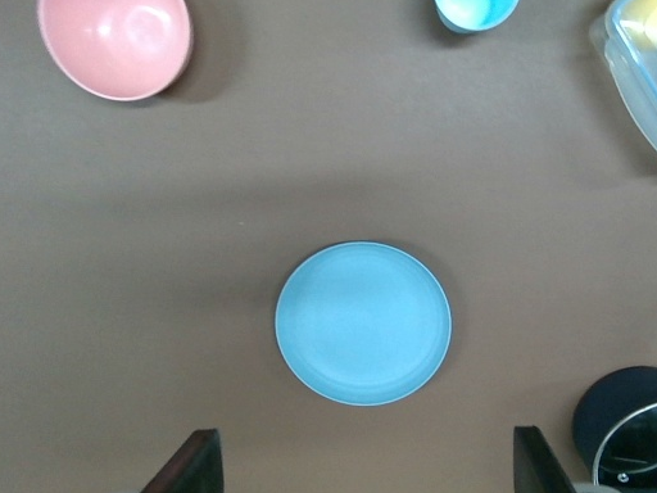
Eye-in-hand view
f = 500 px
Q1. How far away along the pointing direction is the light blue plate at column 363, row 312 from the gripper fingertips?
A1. 41.7 cm

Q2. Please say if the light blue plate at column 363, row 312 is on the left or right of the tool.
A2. left

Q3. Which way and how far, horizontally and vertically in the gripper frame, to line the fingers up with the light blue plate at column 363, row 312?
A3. left: 3.1 cm / down: 5.8 cm

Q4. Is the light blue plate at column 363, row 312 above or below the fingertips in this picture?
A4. above

